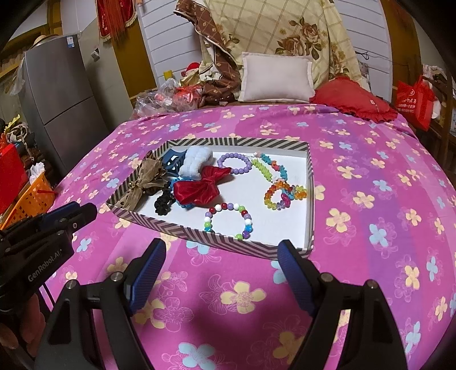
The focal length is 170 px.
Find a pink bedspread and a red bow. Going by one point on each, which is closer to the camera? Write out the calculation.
Pink bedspread: pixel (206, 329), depth ≈ 14.0 cm
Red bow: pixel (200, 191), depth ≈ 26.7 cm
Comparison: 14.0 < 26.7
Closer to the camera: pink bedspread
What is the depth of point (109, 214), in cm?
30.8
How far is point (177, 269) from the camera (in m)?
0.200
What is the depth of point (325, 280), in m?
0.067
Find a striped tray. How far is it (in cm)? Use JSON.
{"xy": [244, 247], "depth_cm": 18.1}
